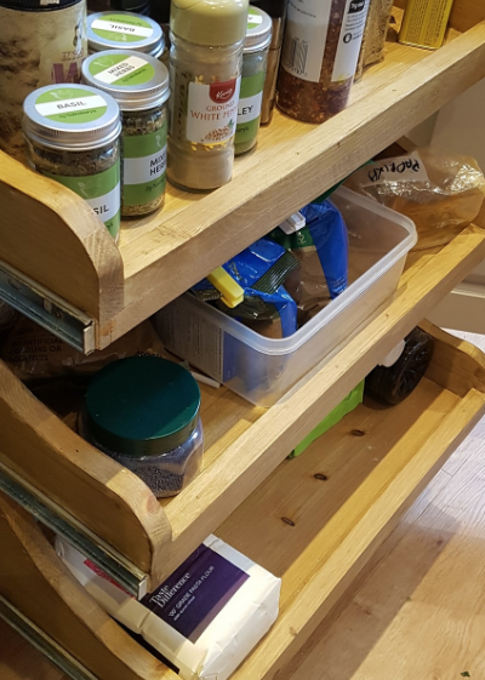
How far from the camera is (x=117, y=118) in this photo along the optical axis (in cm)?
57

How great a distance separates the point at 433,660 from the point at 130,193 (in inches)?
36.9

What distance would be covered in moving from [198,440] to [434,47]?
46cm

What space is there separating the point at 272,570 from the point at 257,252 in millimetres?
404

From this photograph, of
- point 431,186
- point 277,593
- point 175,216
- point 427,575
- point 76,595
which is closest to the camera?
point 175,216

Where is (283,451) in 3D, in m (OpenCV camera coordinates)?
(0.04, 0.10, 0.86)

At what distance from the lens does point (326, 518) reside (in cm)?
115

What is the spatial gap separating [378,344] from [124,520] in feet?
1.32

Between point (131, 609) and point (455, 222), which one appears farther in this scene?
point (455, 222)

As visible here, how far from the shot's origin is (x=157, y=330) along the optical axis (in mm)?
972

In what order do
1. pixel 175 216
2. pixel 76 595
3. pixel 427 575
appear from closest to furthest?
1. pixel 175 216
2. pixel 76 595
3. pixel 427 575

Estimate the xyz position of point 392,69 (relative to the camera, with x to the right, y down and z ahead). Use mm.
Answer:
(143, -258, 848)

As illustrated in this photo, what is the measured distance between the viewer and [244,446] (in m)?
0.82

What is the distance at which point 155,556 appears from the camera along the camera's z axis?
68 centimetres

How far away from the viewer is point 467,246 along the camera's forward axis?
44.8 inches

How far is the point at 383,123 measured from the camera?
79cm

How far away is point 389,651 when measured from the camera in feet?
4.28

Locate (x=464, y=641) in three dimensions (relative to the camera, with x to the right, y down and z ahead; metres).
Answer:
(0.32, 0.43, 1.33)

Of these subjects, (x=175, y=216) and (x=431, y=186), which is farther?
(x=431, y=186)

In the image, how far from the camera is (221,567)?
3.27ft

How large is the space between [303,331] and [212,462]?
0.16 metres

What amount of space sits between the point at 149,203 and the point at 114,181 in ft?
0.20

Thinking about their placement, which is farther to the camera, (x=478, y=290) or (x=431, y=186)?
(x=478, y=290)
